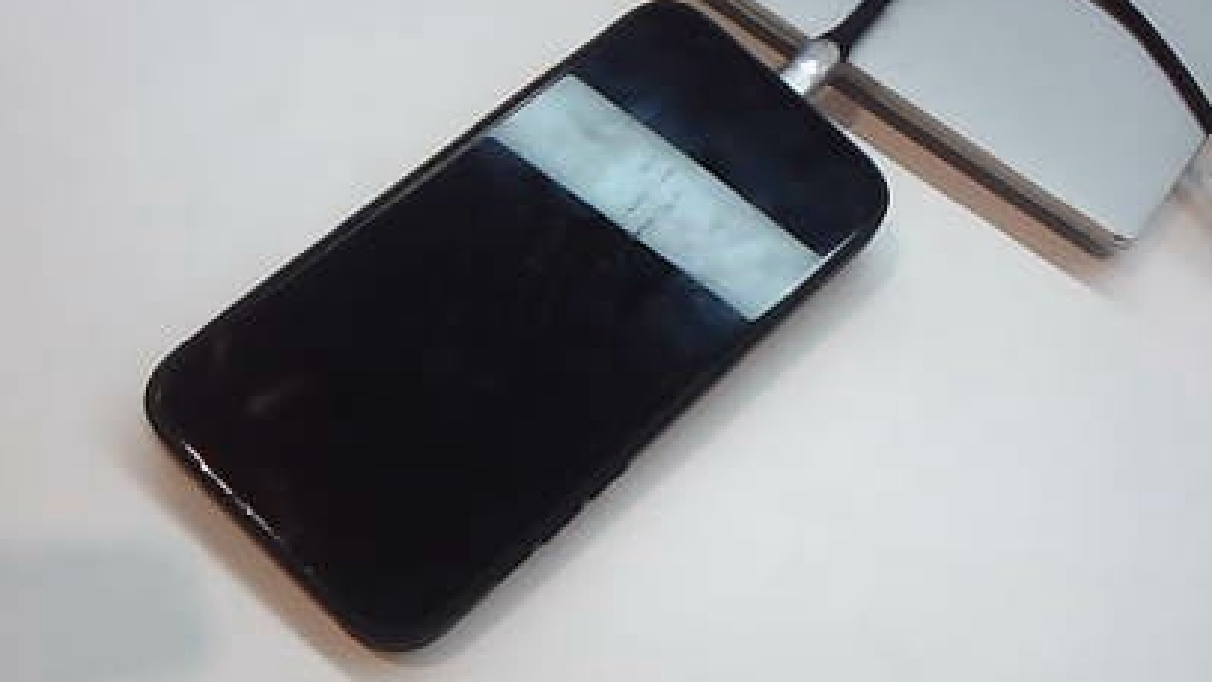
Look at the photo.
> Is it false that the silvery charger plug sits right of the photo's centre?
No
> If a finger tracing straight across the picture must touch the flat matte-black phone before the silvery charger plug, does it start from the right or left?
Left
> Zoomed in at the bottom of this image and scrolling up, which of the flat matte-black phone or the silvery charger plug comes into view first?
The flat matte-black phone
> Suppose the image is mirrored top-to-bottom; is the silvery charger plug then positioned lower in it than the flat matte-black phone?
Yes
